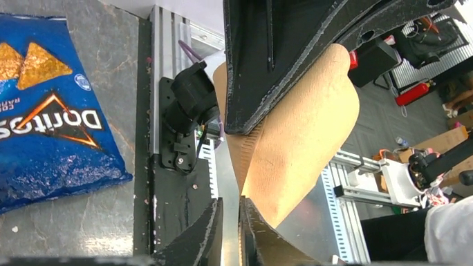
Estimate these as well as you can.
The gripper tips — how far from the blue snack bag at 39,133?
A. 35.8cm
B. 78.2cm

A

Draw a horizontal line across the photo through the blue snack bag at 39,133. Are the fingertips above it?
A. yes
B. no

B

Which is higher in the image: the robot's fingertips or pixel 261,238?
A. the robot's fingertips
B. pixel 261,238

A

